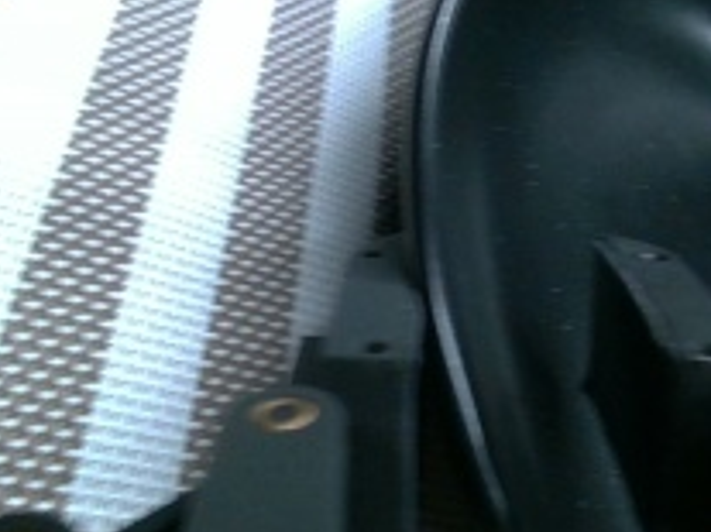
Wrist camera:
Does pixel <276, 149> appear deeper in the image than pixel <657, 379>? Write 1 for yes and 0 for no.
1

Estimate depth: pixel <468, 135>. Use mm. Leave out the unit.
115

Quick one: depth of pixel <372, 519> (mm)? Leave out the unit.
73

Is the camera more than 60 mm away from pixel <345, 207>? Write 1 for yes and 0 for no.
1

I'd like the distance from the camera to pixel <73, 327>. Use mm. Leave out the unit.
93

